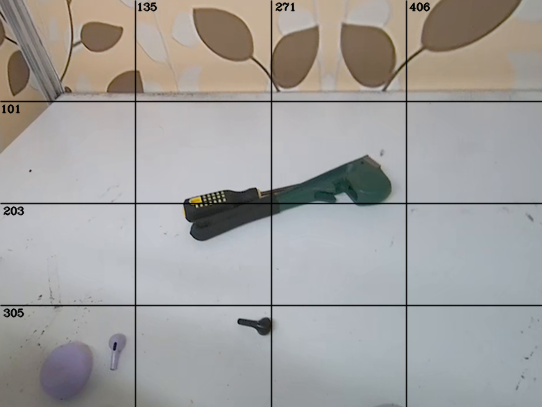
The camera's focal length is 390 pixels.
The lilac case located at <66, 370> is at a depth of thirty-two centimetres.
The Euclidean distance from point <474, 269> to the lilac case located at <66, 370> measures thirty-eight centimetres.
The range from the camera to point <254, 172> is fifty-three centimetres.
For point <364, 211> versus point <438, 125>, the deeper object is point <438, 125>.
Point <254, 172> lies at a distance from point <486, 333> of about twenty-nine centimetres.
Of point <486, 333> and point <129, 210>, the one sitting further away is point <129, 210>.
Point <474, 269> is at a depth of forty-one centimetres.
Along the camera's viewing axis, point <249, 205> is forty-six centimetres out.
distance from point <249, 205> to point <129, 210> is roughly seventeen centimetres
